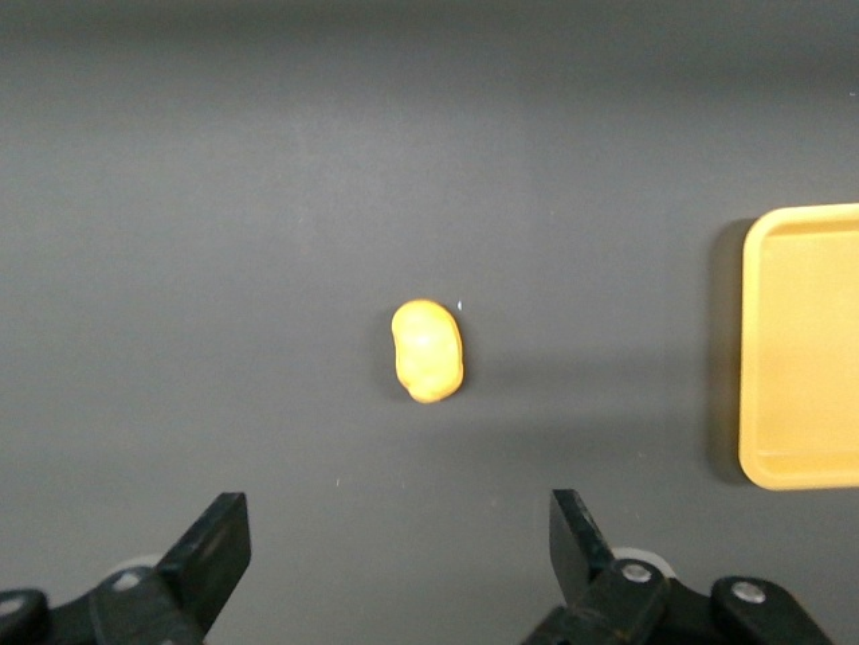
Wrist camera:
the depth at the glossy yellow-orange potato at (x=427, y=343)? 461 mm.
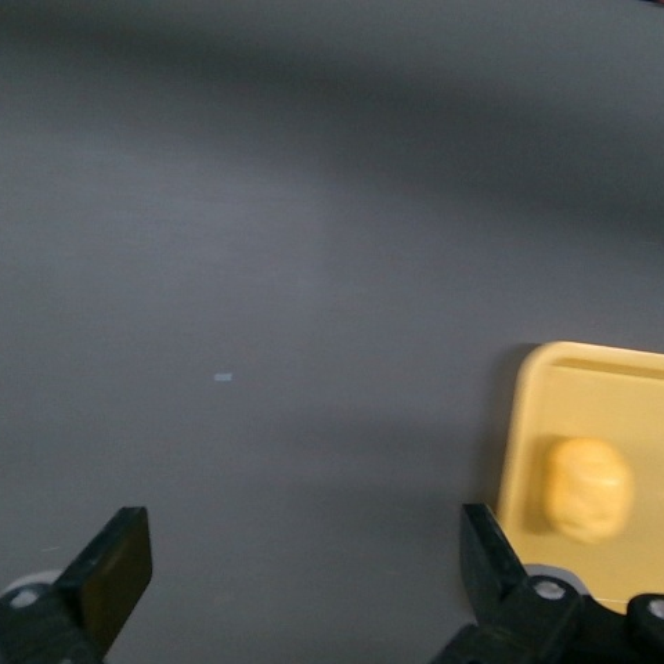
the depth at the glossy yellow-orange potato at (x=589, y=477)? 444 mm.
